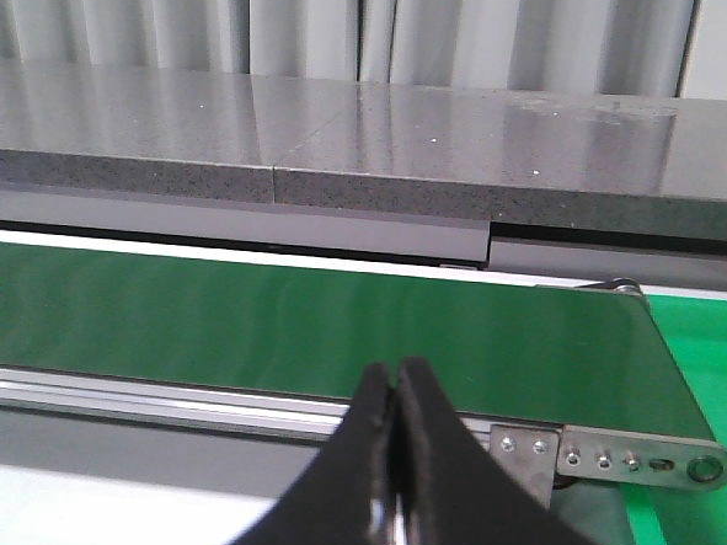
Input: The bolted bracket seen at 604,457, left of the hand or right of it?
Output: Right, no doubt.
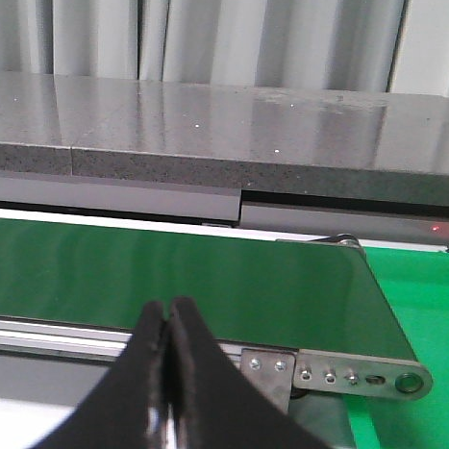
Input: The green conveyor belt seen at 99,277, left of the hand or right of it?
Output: Left, no doubt.
